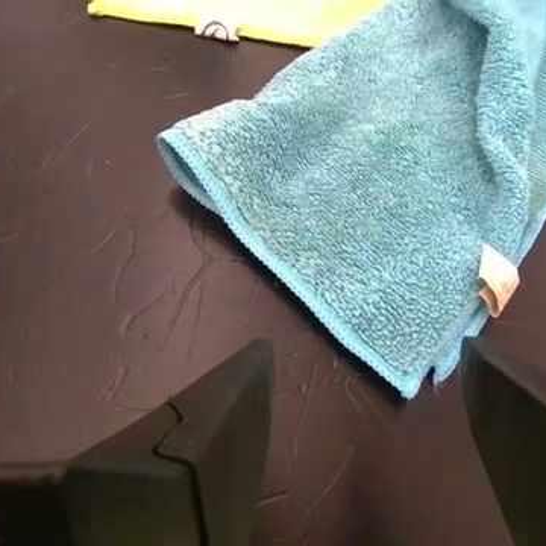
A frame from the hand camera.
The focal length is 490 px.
**Question:** Could you tell me the side and height adjustment to line the gripper up with the turquoise towel near (413, 182)? (Unit: cm) Reply in plain English.
**Answer:** Shift 2.7 centimetres right and 2.1 centimetres up.

**Question:** How far forward of the tool tip is the turquoise towel near (413, 182), along the tool axis? (Unit: cm) Reply in plain English.
**Answer:** Still 11.8 centimetres.

